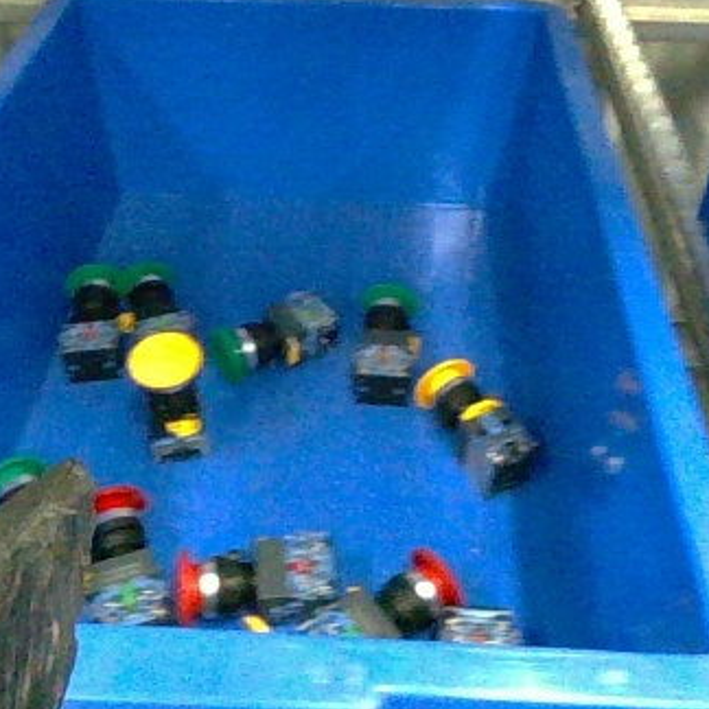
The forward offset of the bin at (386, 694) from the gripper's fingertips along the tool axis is 7 centimeters.
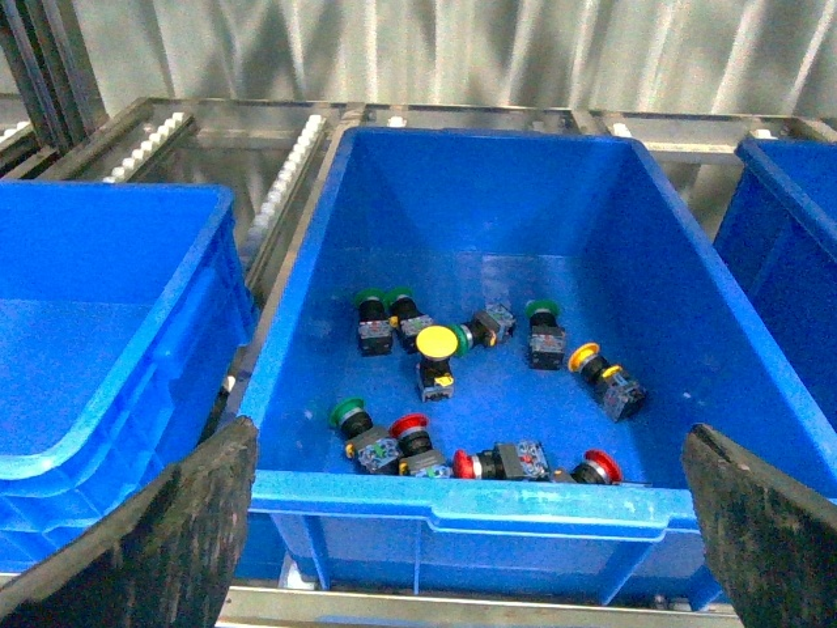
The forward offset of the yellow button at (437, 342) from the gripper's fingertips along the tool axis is 39 centimeters.
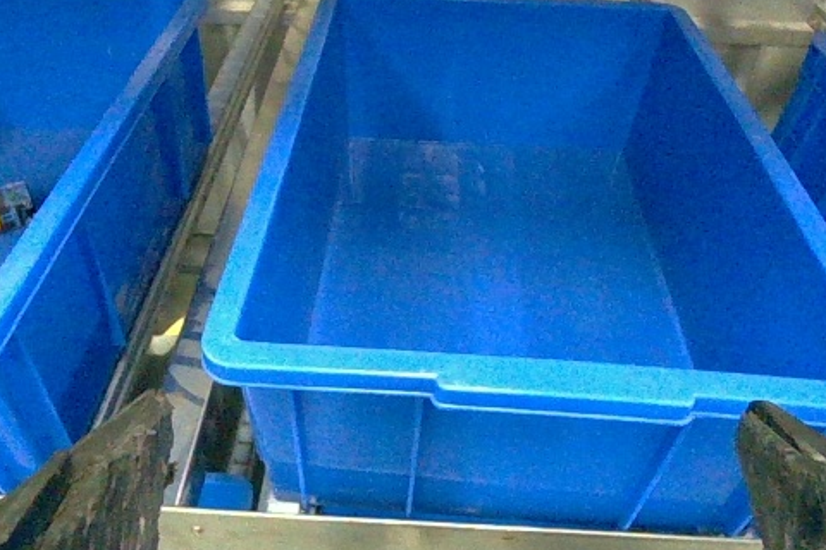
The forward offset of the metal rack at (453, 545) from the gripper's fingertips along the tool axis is 19 centimeters.
